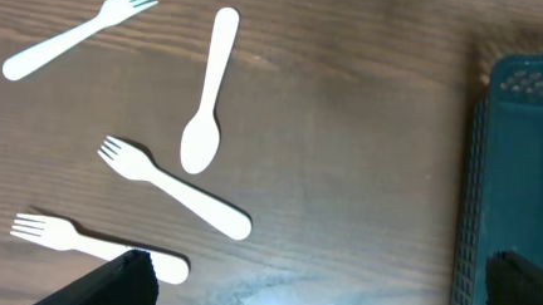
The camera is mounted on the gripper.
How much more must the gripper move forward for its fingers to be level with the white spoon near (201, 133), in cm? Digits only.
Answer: 26.7
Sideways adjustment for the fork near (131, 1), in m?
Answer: 0.180 to the left
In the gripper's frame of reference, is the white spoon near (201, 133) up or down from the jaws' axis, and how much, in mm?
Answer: 99 down
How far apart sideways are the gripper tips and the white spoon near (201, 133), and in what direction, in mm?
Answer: 104 to the left
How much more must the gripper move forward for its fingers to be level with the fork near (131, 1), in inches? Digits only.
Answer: 13.4
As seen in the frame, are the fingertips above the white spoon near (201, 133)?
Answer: no
